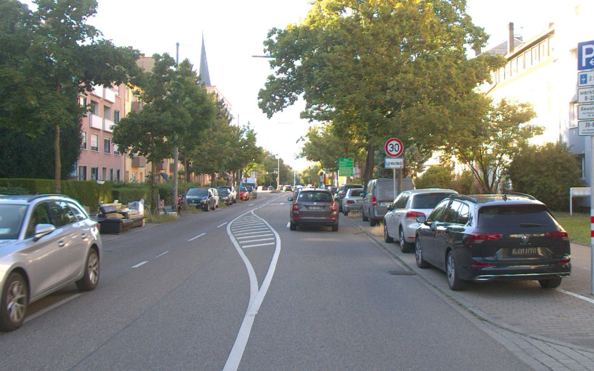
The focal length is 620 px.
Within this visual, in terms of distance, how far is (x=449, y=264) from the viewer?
33.4 ft

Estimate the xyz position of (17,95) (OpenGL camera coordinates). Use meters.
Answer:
(-7.90, 2.42, -17.83)

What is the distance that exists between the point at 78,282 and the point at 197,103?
2837 centimetres

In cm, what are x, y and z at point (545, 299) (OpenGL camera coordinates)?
(348, -153, -856)

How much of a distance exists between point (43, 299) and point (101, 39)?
447 inches

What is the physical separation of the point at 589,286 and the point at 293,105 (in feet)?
68.1

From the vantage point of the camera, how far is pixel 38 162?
101ft

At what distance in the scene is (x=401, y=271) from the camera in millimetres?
12201

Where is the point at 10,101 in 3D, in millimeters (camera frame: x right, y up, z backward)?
(-7690, 2143, -16949)

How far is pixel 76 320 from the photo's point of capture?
730 cm

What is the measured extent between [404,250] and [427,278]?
13.4 feet

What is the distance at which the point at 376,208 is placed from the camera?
24336mm

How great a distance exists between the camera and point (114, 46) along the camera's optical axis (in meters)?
17.6

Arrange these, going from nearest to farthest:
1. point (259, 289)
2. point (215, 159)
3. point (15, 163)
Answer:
point (259, 289), point (15, 163), point (215, 159)

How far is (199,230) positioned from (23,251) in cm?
1541

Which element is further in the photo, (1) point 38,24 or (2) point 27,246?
(1) point 38,24

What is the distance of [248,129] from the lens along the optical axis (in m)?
62.0

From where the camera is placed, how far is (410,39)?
63.3 feet

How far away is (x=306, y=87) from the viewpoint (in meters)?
26.2

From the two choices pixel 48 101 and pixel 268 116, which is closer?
pixel 48 101

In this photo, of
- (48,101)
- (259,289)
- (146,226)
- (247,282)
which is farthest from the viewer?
(146,226)

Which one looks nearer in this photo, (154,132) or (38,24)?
(38,24)

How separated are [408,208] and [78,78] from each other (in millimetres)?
9448
